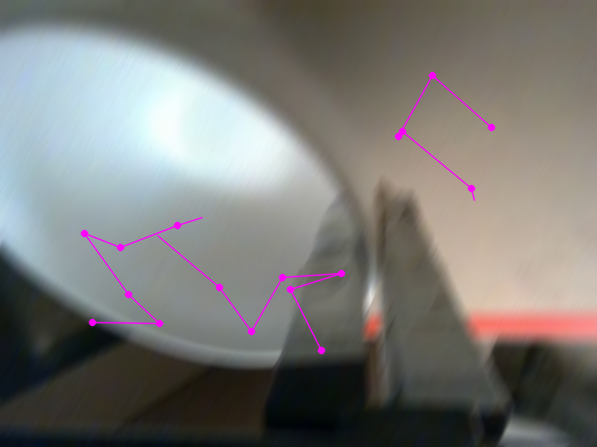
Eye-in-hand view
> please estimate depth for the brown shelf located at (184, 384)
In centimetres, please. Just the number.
63.5
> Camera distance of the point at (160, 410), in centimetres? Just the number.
60.2
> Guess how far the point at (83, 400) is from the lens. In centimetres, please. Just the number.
57.4
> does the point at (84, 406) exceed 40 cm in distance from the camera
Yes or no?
yes
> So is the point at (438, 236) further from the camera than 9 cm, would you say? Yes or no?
yes
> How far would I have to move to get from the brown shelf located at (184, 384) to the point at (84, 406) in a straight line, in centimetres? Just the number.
13.3
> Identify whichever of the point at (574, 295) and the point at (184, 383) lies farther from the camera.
point at (184, 383)
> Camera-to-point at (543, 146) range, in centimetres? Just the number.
13.3
